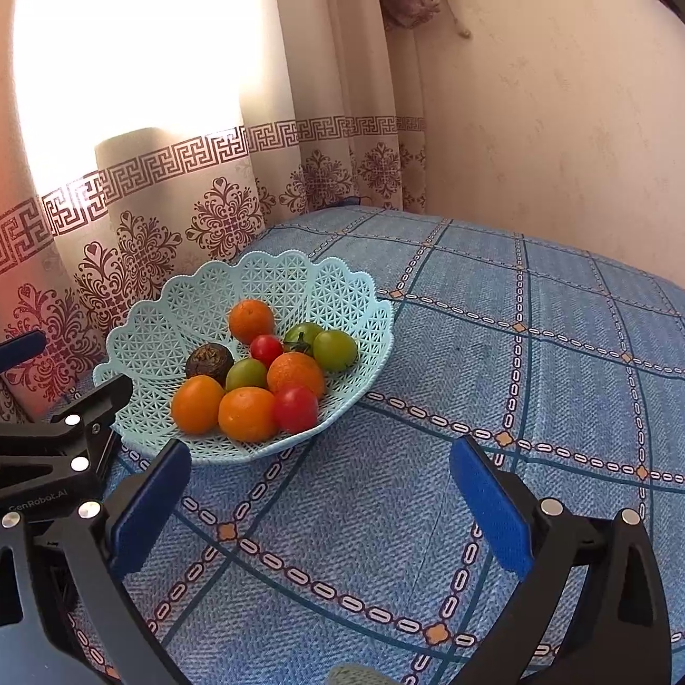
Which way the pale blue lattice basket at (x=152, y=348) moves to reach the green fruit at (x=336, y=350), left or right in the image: right.
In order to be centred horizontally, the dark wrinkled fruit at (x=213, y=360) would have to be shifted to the right.
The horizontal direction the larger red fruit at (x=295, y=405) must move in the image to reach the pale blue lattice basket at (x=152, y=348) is left.
